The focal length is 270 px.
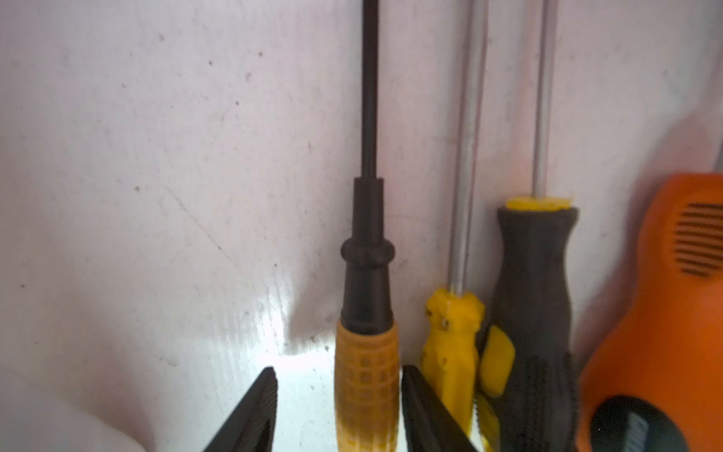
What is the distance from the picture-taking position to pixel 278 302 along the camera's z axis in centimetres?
9.7

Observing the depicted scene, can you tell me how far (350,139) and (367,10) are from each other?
3.0cm

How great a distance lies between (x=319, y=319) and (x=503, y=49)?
0.310 feet

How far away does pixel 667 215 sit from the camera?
7.3 cm

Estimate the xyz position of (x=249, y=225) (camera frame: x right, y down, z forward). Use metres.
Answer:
(-0.038, 0.000, 0.089)

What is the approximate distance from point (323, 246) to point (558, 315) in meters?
0.068

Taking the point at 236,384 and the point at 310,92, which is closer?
the point at 310,92

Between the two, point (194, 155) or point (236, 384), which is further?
point (236, 384)

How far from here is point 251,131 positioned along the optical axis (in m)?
0.081

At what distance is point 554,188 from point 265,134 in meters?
0.086

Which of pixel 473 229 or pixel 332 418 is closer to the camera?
pixel 473 229

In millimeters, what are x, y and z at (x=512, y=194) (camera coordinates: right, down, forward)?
(45, -9, 84)

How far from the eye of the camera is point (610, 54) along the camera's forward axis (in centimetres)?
7.3

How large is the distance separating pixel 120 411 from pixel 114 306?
0.051 meters

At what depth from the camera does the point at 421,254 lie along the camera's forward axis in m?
0.090

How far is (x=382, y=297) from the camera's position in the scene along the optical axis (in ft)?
0.261

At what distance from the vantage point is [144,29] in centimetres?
7.4

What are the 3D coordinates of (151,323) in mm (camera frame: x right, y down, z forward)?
(-81, 35, 101)

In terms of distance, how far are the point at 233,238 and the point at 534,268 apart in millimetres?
91

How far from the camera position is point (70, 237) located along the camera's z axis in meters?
0.092

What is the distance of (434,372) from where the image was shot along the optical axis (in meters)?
0.084
